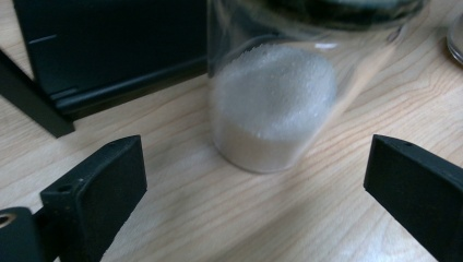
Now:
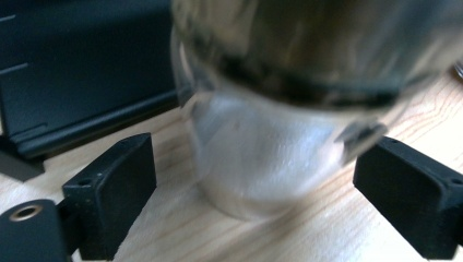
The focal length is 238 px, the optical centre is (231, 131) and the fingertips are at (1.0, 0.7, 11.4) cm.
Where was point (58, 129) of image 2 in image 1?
[89, 90]
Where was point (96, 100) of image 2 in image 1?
[121, 67]
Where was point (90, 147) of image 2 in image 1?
[114, 110]
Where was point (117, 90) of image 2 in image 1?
[140, 57]
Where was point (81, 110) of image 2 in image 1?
[108, 75]
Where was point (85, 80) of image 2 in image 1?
[111, 48]
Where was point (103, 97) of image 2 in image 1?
[128, 64]
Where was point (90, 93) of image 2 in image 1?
[115, 60]
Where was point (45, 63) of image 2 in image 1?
[73, 33]
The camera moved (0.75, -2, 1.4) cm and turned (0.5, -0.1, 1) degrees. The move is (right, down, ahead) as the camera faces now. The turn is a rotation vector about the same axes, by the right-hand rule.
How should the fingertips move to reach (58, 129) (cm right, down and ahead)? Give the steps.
In image 1: (89, 90)
Lens distortion: small
Corrected for the turn = (89, 90) rotated by (-0.5, 0.1, -1) degrees = (89, 95)
Disparity in y = 95 - 129 = -34 px
Pixels from centre = 95 - 131 = -36 px
Depth = (focal length * move down - pixels from centre * move ahead) / disparity = (238 * (-2) - (-36) * 1.4) / (-34) = (-476 - (-50.4)) / (-34) = -425.6 / (-34) = 12.5 cm
Right of the camera = (x - centre x) * depth / focal length = (58 - 231) * 12.5 / 238 = -9.1 cm
Down from the camera = (y - centre y) * depth / focal length = (129 - 131) * 12.5 / 238 = -0.1 cm
From the fingertips = (right, down, depth) - fingertips = (-9.1, -0.1, 12.5) - (1.0, 0.7, 11.4) = (-10.1, -0.8, 1.1) cm
Would the fingertips close on that exact spot? no
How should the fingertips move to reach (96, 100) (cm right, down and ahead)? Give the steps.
In image 1: (121, 67)
Lens distortion: small
Corrected for the turn = (121, 67) rotated by (-0.5, 0.1, -1) degrees = (121, 71)
Disparity in y = 71 - 100 = -29 px
Pixels from centre = 71 - 131 = -60 px
Depth = (focal length * move down - pixels from centre * move ahead) / disparity = (238 * (-2) - (-60) * 1.4) / (-29) = (-476 - (-84)) / (-29) = -392 / (-29) = 13.5 cm
Right of the camera = (x - centre x) * depth / focal length = (96 - 231) * 13.5 / 238 = -7.7 cm
Down from the camera = (y - centre y) * depth / focal length = (100 - 131) * 13.5 / 238 = -1.8 cm
From the fingertips = (right, down, depth) - fingertips = (-7.7, -1.8, 13.5) - (1.0, 0.7, 11.4) = (-8.7, -2.5, 2.1) cm
Would the fingertips close on that exact spot? no
